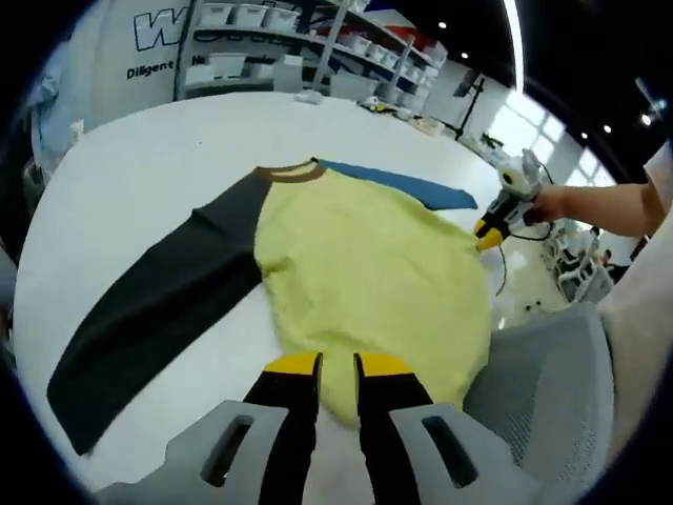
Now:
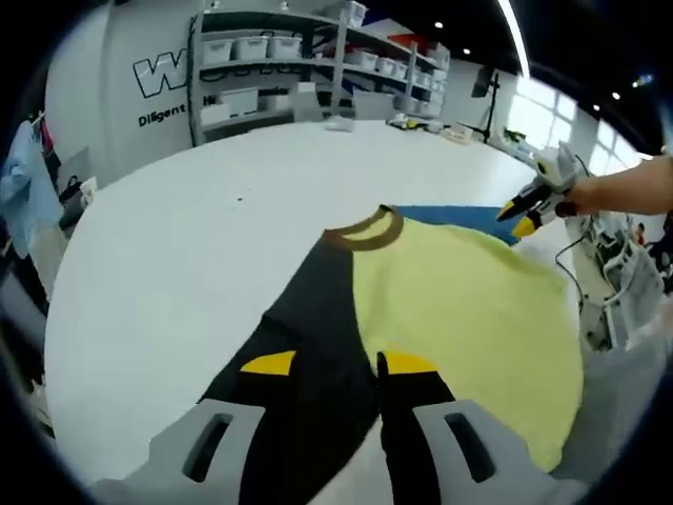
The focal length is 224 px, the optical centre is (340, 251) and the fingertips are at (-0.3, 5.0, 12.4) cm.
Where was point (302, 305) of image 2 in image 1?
[223, 209]
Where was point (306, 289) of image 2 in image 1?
[229, 201]
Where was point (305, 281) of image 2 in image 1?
[231, 196]
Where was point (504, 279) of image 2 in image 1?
[410, 227]
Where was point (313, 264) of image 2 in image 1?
[240, 187]
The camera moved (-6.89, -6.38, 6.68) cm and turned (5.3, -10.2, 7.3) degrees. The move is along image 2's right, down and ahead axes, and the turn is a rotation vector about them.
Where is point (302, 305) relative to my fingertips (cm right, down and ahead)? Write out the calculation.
Match in image 1: (223, 209)
Lens distortion: too large to triangulate
Depth ≈ 20.9 cm
Right of the camera ≈ -3.7 cm
Down from the camera ≈ 5.2 cm
Offset = (right, down, depth) - fingertips = (-3.7, 5.2, 20.9) - (-0.3, 5.0, 12.4) = (-3.4, 0.2, 8.5) cm
Between the fingers? no
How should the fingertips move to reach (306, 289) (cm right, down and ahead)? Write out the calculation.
Match in image 1: (229, 201)
Lens distortion: too large to triangulate
Depth ≈ 22.4 cm
Right of the camera = (x - centre x) · depth / focal length = (306 - 340) · 22.4 / 224 = -3.4 cm
Down from the camera = (y - centre y) · depth / focal length = (289 - 251) · 22.4 / 224 = 3.8 cm
Offset = (right, down, depth) - fingertips = (-3.4, 3.8, 22.4) - (-0.3, 5.0, 12.4) = (-3.1, -1.2, 10.0) cm
Between the fingers? no
